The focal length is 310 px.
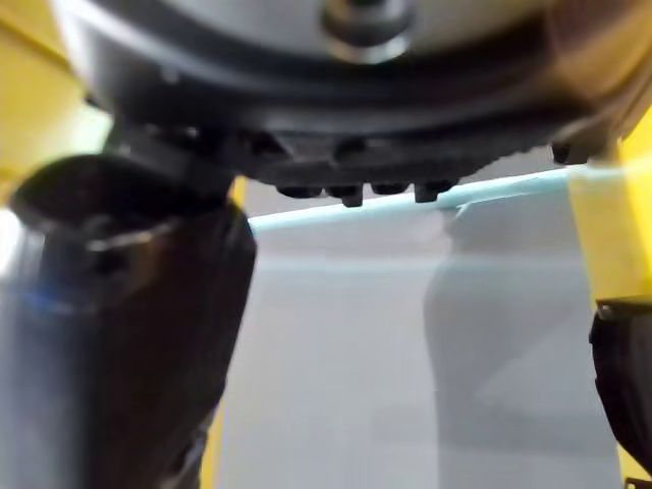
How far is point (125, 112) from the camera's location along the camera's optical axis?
0.166 ft

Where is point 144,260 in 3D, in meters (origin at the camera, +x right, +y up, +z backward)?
(-0.028, -0.002, -0.046)

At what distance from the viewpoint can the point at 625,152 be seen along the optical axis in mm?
88

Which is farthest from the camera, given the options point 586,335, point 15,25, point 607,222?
point 586,335

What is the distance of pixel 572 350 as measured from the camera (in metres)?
0.130

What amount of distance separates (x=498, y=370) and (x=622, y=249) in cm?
9.6

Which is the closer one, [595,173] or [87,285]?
[87,285]

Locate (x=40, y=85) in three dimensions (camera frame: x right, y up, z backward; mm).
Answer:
(-106, 60, -110)

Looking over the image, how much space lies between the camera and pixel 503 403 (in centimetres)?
18.9

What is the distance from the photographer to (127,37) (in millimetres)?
45

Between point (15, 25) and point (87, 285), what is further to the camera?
point (15, 25)

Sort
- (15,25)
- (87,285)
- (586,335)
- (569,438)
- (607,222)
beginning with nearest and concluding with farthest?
1. (87,285)
2. (607,222)
3. (15,25)
4. (586,335)
5. (569,438)

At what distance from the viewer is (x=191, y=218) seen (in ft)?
0.175

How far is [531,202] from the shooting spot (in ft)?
0.544

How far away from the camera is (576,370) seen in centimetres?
15.7

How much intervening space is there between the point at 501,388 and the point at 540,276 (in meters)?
0.091

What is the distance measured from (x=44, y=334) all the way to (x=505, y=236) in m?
0.175

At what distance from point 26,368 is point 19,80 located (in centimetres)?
11.2

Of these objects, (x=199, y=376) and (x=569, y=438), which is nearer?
(x=199, y=376)

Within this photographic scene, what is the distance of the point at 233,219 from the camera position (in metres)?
0.061

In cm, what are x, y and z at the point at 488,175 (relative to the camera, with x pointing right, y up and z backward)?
(8.8, 4.2, -17.4)

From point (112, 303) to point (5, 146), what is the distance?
0.110m

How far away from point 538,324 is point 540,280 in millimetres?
19
